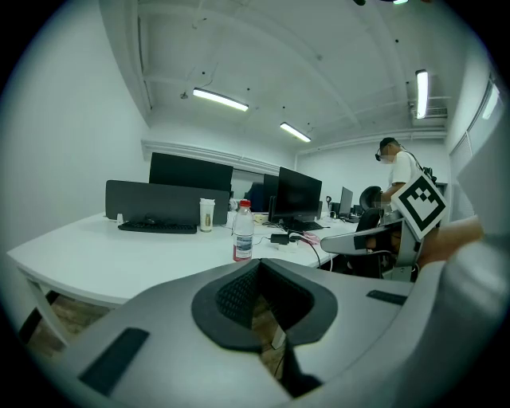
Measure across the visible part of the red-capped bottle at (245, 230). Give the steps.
Real span ≈ 6.1 cm
Edges: (233, 230), (253, 230)
Span in the image = 253 - 233 = 20 px
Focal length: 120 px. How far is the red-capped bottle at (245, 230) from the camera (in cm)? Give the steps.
Distance = focal length × real span / span in the image = 120 × 6.1 / 20 = 36.6 cm
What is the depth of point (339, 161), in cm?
309.0
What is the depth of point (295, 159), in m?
4.342
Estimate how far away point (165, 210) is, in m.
0.621
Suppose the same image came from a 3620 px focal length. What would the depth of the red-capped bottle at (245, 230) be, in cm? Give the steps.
Distance = focal length × real span / span in the image = 3620 × 6.1 / 20 = 1104.1 cm
